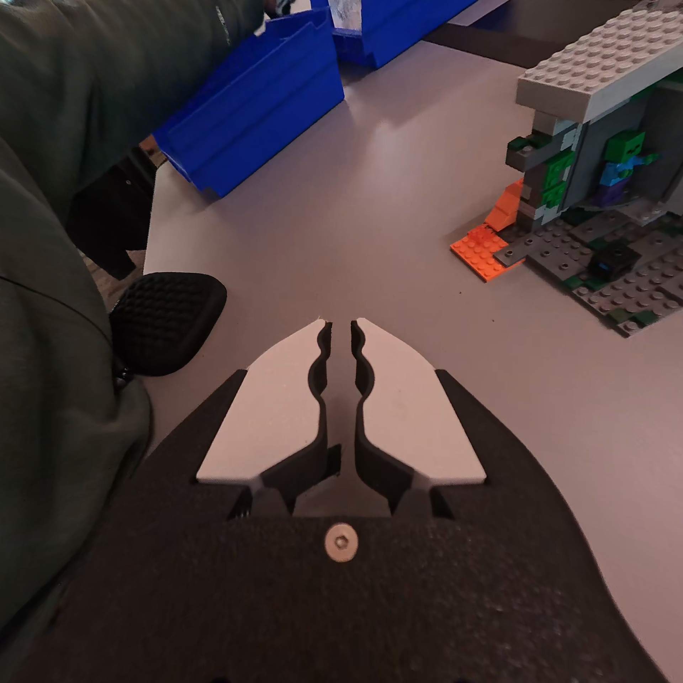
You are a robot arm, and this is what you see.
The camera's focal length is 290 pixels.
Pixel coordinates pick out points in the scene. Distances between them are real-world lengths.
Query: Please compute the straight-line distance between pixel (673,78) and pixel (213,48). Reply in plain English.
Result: As the crow flies, pixel (673,78) to pixel (213,48) is 519 mm.
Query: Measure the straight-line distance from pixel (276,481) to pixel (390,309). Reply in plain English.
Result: The real-world distance between pixel (276,481) and pixel (390,309) is approximately 189 mm.
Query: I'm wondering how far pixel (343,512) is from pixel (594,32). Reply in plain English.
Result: The vector from pixel (594,32) to pixel (343,512) has a length of 306 mm.
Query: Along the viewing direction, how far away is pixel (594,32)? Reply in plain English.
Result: Looking through the camera, pixel (594,32) is about 156 mm away.
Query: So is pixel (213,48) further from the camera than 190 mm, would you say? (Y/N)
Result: Y
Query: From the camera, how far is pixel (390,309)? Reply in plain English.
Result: The distance between the lens and pixel (390,309) is 237 mm.
